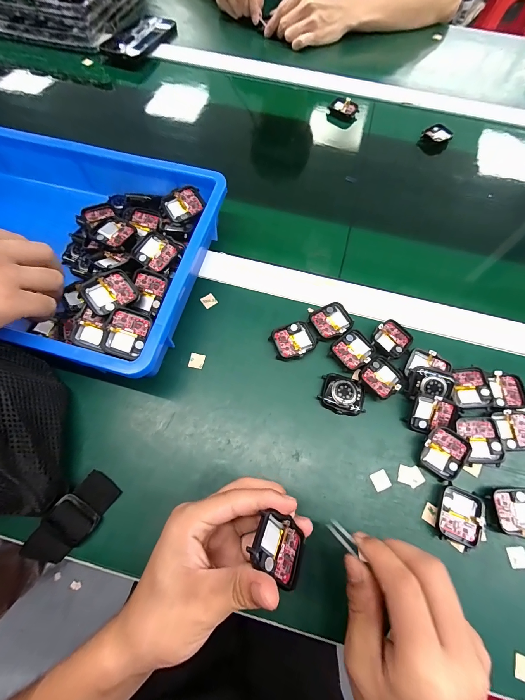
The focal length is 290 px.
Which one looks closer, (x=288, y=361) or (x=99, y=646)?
(x=99, y=646)

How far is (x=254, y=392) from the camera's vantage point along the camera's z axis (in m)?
0.31

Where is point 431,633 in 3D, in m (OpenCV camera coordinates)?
(0.095, 0.159, 0.165)

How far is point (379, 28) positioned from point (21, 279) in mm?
813

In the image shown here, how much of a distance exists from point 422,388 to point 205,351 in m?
0.23

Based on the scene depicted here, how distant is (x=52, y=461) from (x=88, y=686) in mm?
151

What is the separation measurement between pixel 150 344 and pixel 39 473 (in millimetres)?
135

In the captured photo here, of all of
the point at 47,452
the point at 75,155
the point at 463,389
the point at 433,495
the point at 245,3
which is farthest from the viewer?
the point at 245,3

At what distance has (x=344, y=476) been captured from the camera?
0.28 m

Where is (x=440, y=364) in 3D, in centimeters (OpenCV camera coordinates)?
(18.8, 1.5, 31.1)

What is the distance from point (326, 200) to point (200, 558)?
3.473 feet

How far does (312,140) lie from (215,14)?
0.37 meters

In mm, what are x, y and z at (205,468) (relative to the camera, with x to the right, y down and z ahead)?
(-54, 112, 278)

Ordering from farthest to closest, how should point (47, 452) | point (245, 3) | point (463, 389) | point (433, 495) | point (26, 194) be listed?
point (245, 3)
point (26, 194)
point (463, 389)
point (433, 495)
point (47, 452)

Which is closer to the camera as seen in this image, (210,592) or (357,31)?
(210,592)

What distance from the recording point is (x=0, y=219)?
432 mm

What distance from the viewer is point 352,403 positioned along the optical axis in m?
0.30

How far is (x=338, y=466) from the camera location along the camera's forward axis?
28.3cm

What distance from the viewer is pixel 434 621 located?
0.558ft

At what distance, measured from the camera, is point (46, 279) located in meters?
0.25

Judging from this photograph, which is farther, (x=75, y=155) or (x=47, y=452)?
(x=75, y=155)

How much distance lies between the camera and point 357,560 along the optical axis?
0.663 feet

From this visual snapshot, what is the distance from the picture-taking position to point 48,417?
262 mm
